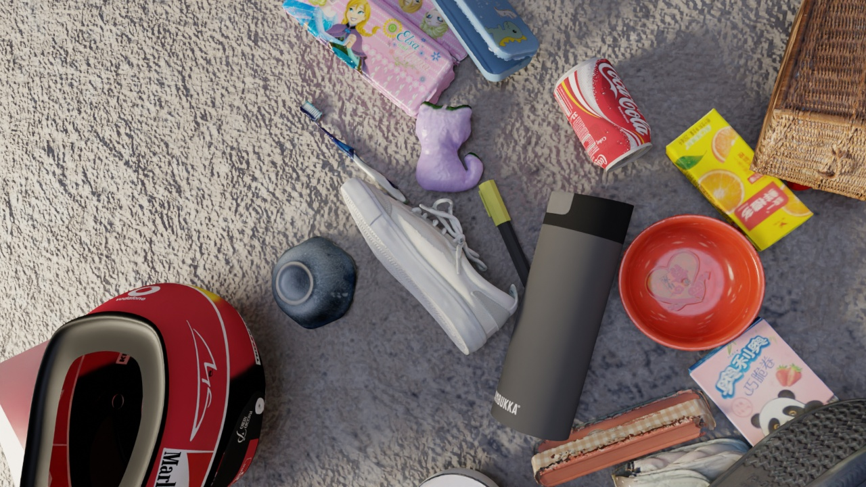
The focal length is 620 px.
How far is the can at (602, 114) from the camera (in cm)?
63.2
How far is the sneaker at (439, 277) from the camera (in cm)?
67.8
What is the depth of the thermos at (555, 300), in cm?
62.7
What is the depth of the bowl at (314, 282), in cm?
73.1
